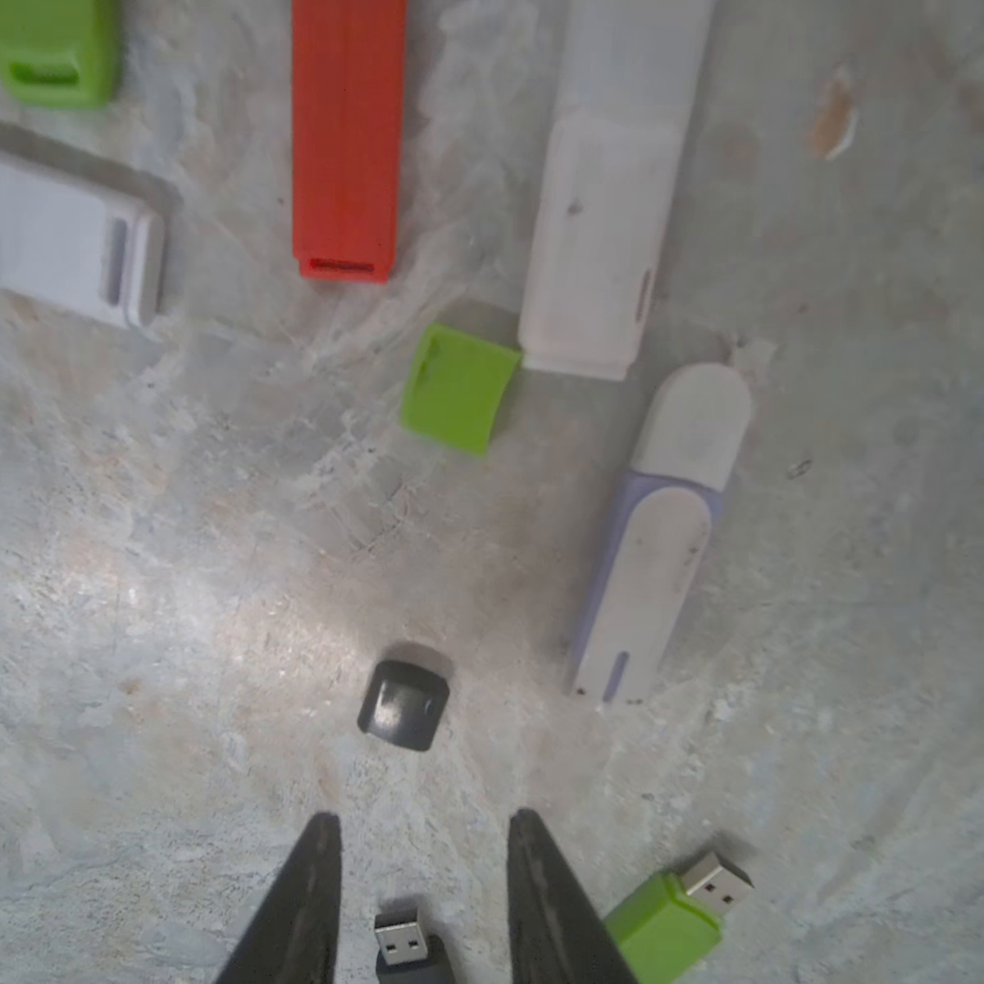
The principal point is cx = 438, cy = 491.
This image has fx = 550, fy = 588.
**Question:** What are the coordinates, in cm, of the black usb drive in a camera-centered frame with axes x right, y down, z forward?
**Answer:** (-0.4, 10.7, 15.1)

